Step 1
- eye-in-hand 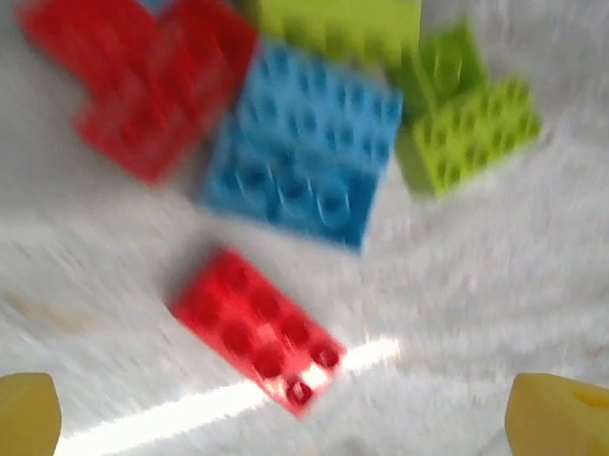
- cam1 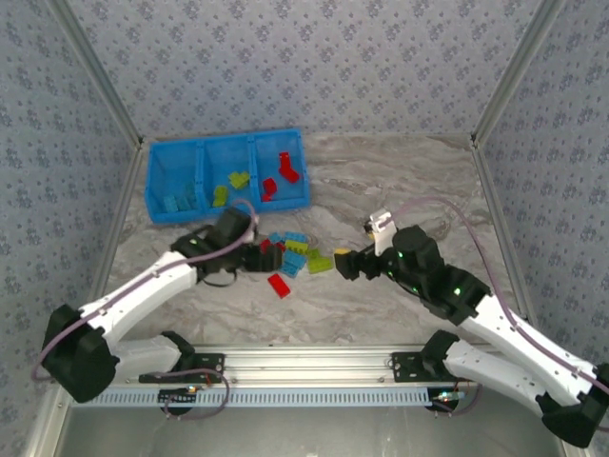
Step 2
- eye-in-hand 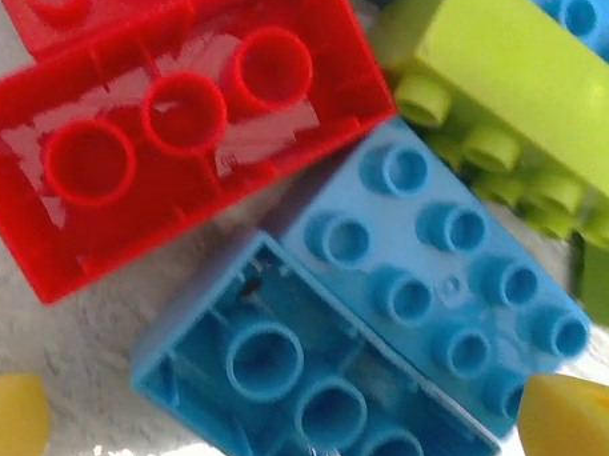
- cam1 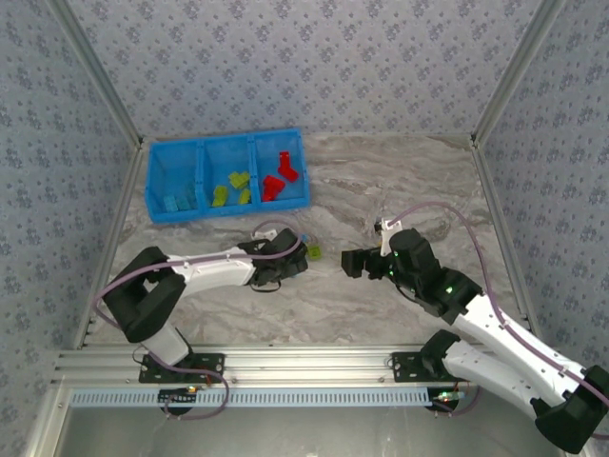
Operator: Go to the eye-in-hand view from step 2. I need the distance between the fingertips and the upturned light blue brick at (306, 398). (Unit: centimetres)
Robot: 0.6
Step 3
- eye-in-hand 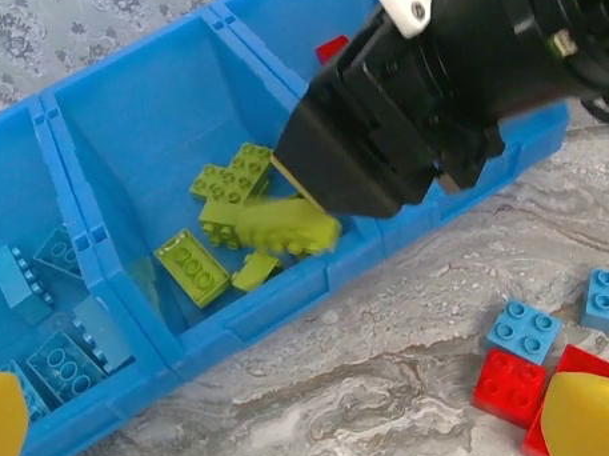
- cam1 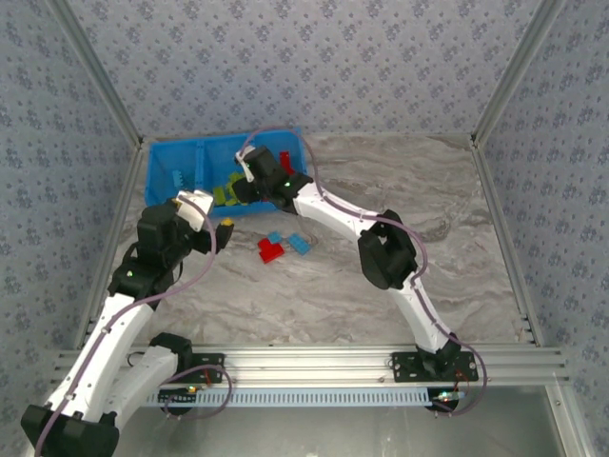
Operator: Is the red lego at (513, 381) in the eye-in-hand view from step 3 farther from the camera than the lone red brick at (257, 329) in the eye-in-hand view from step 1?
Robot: Yep.
